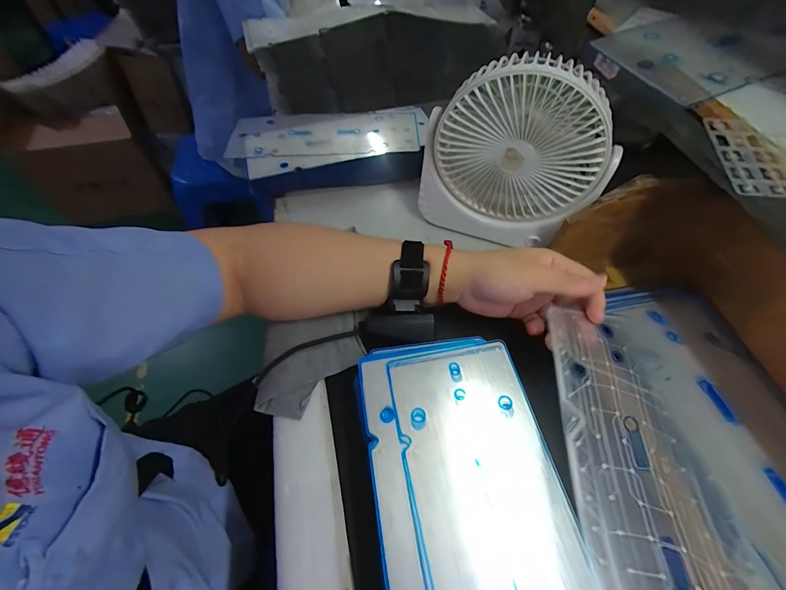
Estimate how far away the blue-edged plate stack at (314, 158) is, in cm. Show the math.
Opposite edges: (225, 157), (424, 144)
Actual size ≈ 30.2 cm
Size in the image = √((424 − 225)² + (157 − 144)²) = 199 px
Focal length ≈ 350 px
Depth = focal length × actual size ÷ size in the image = 350 × 30.2 ÷ 199 = 53.1 cm
